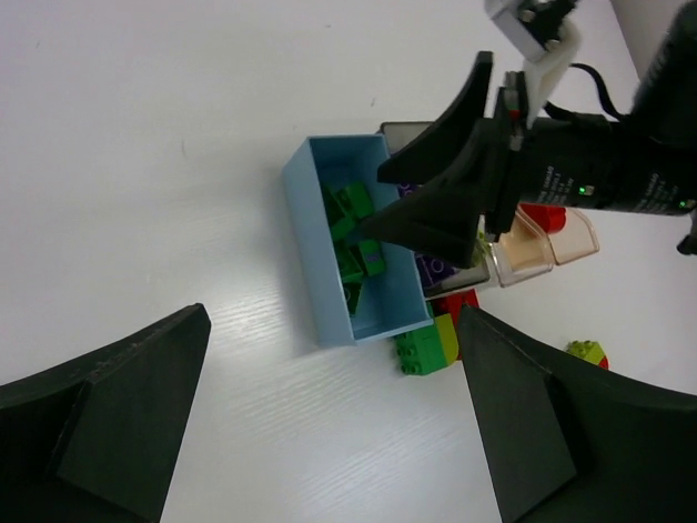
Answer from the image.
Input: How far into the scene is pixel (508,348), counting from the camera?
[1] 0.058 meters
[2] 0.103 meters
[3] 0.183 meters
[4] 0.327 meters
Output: 2
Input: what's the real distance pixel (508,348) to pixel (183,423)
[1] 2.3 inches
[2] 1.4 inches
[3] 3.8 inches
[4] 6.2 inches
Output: 3
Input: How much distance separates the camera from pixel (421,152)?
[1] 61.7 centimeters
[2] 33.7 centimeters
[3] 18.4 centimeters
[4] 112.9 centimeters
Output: 2
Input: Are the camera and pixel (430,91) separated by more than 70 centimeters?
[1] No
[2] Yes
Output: 1
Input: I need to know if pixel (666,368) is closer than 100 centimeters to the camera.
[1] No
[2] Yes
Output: 2
